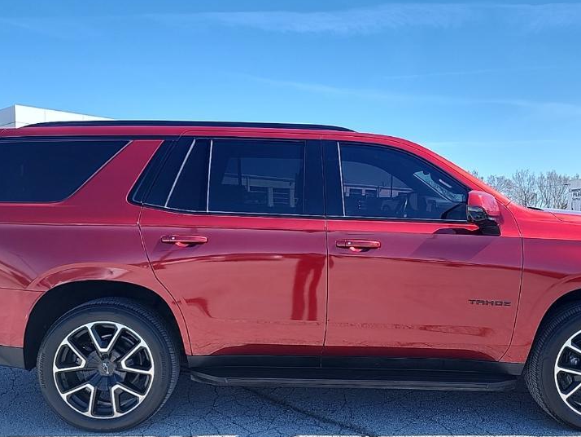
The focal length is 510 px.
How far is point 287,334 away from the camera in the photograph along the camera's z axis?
3.28 metres

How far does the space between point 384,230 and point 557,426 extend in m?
1.78

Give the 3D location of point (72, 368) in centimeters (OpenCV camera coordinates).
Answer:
(-138, 95, 331)

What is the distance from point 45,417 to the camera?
3.55 m

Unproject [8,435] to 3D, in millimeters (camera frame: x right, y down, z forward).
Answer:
(-1778, 1374, 3286)

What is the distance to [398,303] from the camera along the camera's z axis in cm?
318

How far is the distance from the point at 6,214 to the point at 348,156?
2247mm

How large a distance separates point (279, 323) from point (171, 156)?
132cm

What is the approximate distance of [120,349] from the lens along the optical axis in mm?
3380

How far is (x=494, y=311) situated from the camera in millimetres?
3153

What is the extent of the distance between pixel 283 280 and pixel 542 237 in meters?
1.66

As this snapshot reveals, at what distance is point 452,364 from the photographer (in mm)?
3247

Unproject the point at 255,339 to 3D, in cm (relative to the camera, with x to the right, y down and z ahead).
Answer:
(-22, 78, 331)

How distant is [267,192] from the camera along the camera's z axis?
3399mm

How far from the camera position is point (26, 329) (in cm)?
339

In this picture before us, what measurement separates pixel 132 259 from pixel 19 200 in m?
0.88

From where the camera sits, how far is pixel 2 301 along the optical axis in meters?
3.37

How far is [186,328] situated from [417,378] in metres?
1.50
